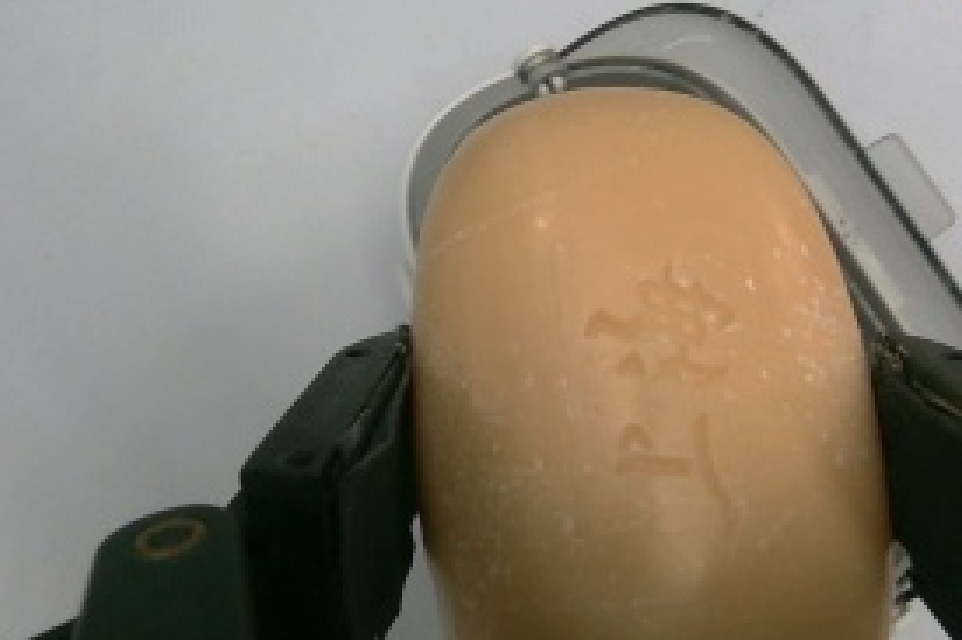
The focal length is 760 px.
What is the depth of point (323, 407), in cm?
7.9
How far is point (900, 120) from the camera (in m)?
0.21
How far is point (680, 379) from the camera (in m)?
0.08
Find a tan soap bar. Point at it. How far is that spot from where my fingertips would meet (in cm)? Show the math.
Where the fingertips would meet: pixel (643, 386), depth ≈ 11.2 cm
Tan soap bar: pixel (652, 508), depth ≈ 7.4 cm
Forward = object depth - fingertip depth = 7.4 - 11.2 = -3.8 cm
Right of the fingertips ≈ -0.2 cm
Down from the fingertips ≈ 1.0 cm
Straight-line distance = √(forward² + right² + down²) = √((-3.8)² + (-0.2)² + 1.0²) = 3.9 cm
